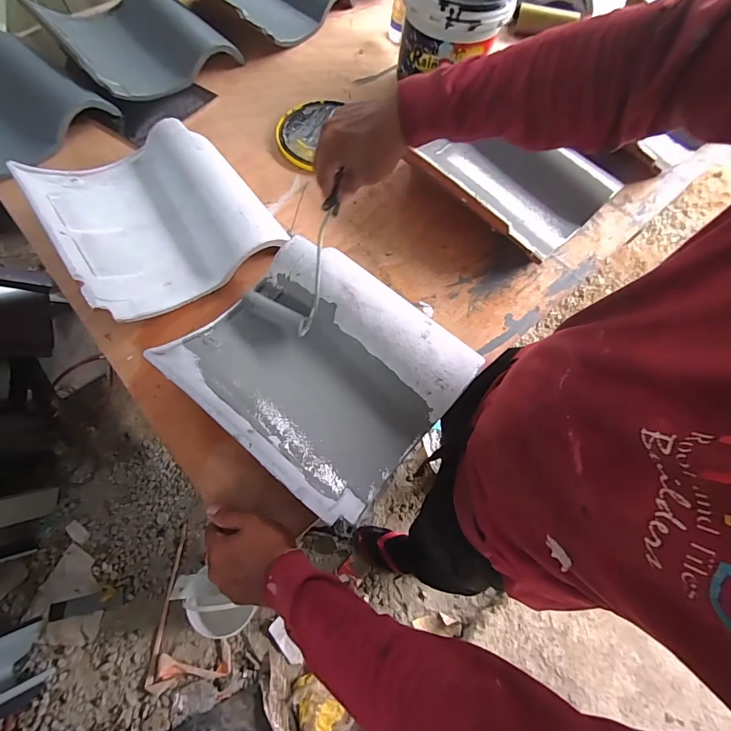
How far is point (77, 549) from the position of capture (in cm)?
107.8

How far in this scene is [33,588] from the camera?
102.6cm

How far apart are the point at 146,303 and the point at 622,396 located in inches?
22.00

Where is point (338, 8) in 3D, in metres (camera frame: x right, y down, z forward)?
(-0.071, -0.853, 0.908)

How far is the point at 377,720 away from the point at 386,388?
34.7cm

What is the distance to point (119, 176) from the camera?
625 millimetres

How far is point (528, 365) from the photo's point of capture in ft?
1.308

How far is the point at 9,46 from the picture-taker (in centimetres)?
67.7

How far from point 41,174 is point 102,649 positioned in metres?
1.174

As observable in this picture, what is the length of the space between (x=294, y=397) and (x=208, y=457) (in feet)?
0.435

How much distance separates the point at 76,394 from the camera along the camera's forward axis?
1257 mm

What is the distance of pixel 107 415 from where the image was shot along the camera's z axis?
1256 mm

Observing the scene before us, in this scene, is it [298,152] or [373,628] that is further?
[298,152]

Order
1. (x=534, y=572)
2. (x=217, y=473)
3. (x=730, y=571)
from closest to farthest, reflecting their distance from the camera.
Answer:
1. (x=730, y=571)
2. (x=534, y=572)
3. (x=217, y=473)

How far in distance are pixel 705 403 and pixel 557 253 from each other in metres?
0.548

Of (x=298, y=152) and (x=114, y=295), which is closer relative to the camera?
(x=114, y=295)

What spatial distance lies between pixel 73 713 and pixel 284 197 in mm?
1367

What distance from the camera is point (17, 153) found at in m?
0.618

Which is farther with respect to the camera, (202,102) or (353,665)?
(202,102)

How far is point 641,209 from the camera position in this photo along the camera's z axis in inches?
30.21

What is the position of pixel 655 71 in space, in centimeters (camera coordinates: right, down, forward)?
(22.3, -23.1, 32.2)

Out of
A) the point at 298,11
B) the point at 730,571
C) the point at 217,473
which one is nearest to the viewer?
the point at 730,571

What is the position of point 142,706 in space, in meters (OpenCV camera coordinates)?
(-0.584, 0.882, 0.969)
